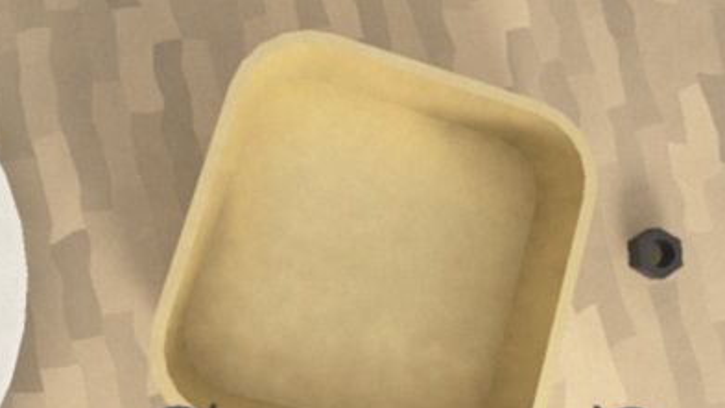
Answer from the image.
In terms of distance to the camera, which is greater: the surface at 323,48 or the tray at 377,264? the tray at 377,264
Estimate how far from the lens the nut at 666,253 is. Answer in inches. 11.0 inches
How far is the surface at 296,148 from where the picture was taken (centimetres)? 26.4 centimetres
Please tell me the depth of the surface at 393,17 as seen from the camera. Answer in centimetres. 27.7 centimetres
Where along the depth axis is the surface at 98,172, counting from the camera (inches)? 10.1 inches
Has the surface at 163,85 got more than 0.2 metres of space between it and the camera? yes
